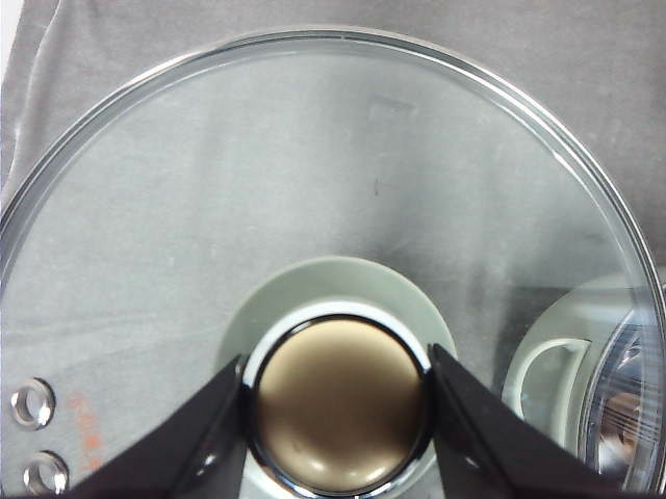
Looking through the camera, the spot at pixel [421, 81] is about 46.1 centimeters away.
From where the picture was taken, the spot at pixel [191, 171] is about 43.5 centimeters away.
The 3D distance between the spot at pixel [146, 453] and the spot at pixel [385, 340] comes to 4.9 centimeters.
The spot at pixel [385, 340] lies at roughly 10.0 centimeters from the camera.
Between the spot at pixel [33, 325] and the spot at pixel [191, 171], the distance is 18.7 centimeters.
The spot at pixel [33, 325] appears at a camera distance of 40.1 centimeters.
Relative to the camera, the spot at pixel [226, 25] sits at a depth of 46.6 centimeters.
